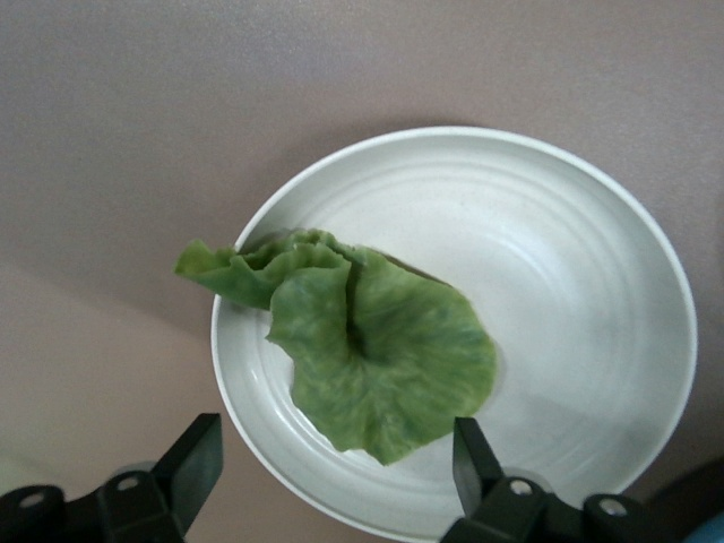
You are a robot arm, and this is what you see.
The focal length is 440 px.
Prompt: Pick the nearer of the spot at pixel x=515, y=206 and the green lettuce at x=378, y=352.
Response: The spot at pixel x=515, y=206.

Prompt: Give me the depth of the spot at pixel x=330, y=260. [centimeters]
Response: Approximately 17.8 cm.

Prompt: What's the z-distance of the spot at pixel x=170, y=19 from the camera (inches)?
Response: Approximately 6.8 in.

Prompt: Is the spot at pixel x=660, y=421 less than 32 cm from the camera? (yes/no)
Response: Yes.

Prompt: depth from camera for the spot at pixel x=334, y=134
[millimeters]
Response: Approximately 181 mm.

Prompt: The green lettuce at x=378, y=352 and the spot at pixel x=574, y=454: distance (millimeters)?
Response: Approximately 104 mm.

